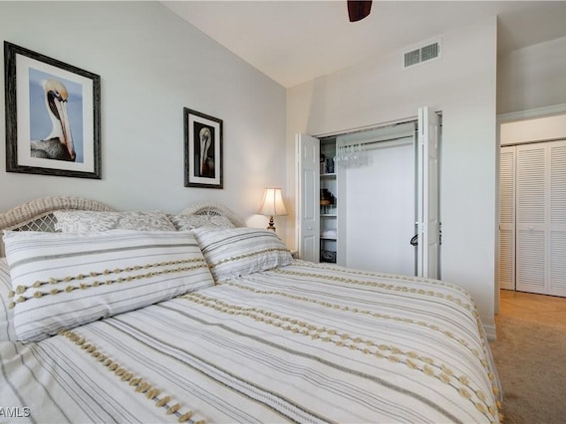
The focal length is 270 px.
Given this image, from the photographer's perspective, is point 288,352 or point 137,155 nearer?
point 288,352

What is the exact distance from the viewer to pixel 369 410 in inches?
20.5

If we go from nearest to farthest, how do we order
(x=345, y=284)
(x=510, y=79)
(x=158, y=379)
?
(x=158, y=379)
(x=345, y=284)
(x=510, y=79)

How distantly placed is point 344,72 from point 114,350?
3304 mm

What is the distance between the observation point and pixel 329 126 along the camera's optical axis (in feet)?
10.5

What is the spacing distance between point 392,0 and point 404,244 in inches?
98.5

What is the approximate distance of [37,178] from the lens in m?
1.49

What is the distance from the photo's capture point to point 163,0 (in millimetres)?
2078

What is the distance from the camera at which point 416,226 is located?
322 centimetres

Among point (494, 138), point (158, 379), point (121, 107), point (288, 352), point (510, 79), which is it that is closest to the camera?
point (158, 379)

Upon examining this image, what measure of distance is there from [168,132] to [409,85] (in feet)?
7.67

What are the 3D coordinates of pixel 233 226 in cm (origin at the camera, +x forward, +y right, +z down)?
(249, -47, 14)

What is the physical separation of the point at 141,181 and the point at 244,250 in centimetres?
100

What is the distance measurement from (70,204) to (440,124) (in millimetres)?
3138

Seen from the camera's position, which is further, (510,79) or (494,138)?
(510,79)

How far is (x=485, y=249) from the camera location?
231 centimetres

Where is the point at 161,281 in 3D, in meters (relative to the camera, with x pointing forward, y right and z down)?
(1.15, -0.53, 0.30)

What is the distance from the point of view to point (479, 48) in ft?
7.59

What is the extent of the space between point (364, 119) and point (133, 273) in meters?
2.72

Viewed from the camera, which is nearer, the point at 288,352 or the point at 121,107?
the point at 288,352

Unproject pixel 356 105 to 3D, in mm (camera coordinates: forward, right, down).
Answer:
(3016, 824, -1211)

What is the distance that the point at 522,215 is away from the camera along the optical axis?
3.61 meters

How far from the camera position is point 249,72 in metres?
2.95
